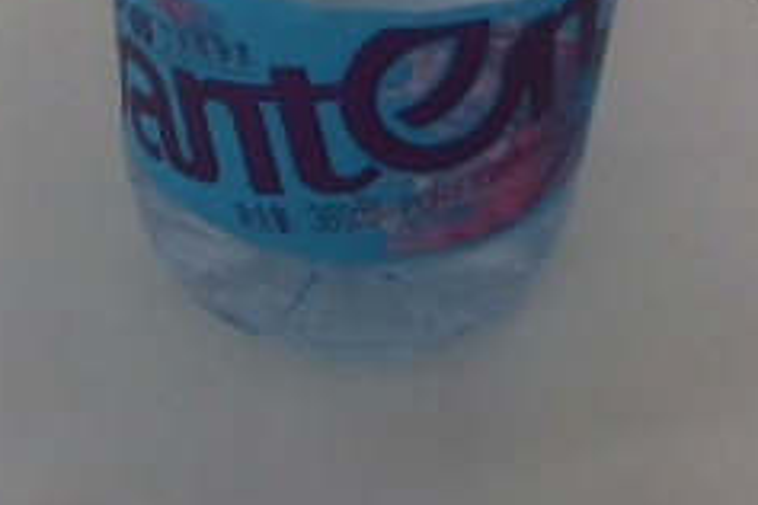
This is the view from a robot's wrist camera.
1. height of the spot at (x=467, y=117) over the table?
4.8 cm
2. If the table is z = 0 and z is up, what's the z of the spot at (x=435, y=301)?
1.6 cm
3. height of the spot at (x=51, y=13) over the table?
0.0 cm
